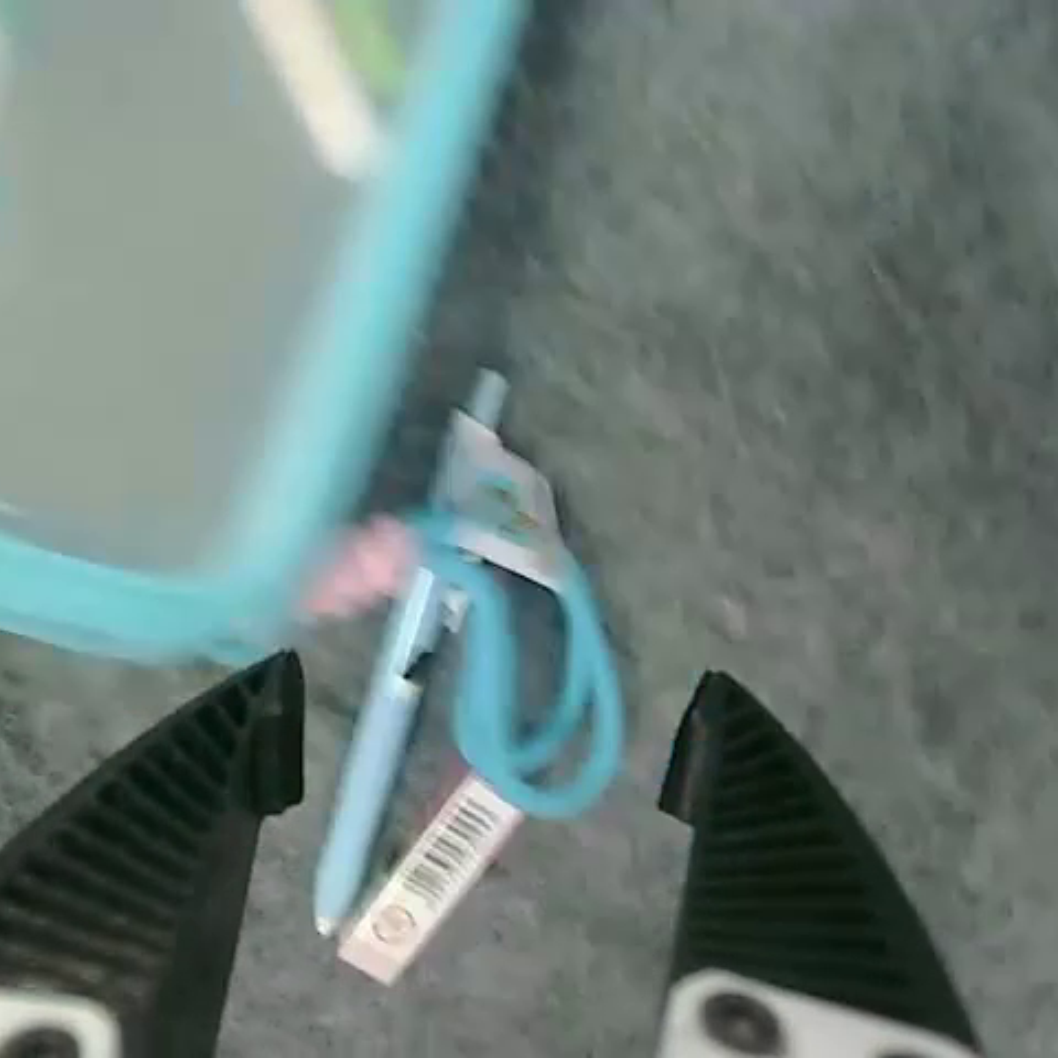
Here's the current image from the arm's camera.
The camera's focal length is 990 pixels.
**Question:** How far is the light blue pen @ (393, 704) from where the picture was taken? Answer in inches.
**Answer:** Maybe 9.2 in.

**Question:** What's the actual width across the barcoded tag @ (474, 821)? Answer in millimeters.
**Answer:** I'd say 18 mm.

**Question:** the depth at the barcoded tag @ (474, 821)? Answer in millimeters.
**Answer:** Close to 241 mm.

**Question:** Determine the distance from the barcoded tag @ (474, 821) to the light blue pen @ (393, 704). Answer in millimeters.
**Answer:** Somewhere around 36 mm.

